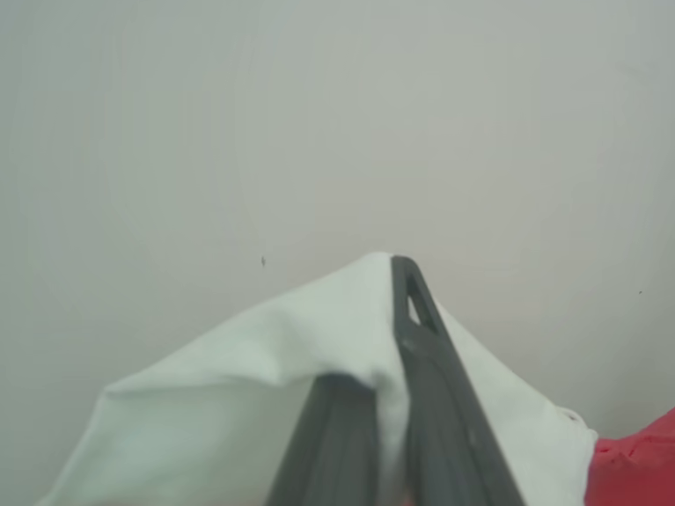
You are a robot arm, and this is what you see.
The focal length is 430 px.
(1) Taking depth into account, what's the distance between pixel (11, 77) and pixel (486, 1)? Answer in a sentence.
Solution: A straight line from pixel (11, 77) to pixel (486, 1) would be 16.5 inches long.
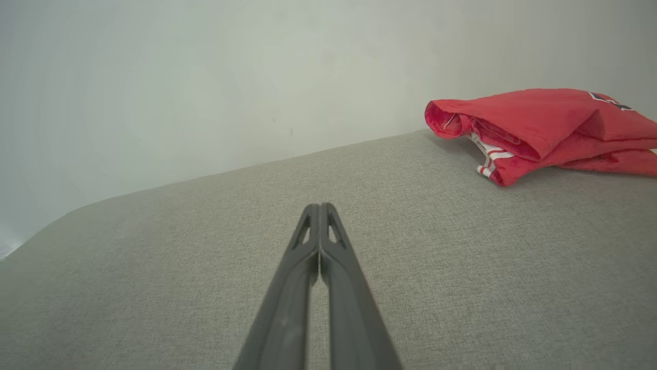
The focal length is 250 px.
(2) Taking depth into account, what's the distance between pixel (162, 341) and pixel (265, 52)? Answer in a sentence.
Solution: A straight line from pixel (162, 341) to pixel (265, 52) would be 22.3 inches long.
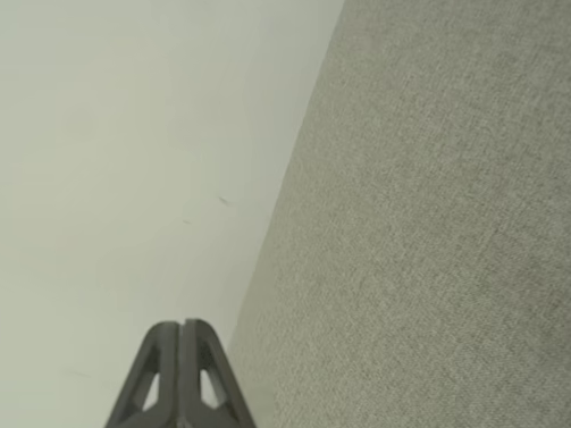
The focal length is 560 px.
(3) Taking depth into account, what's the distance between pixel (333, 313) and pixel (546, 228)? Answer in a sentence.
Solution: A straight line from pixel (333, 313) to pixel (546, 228) would be 5.2 inches long.
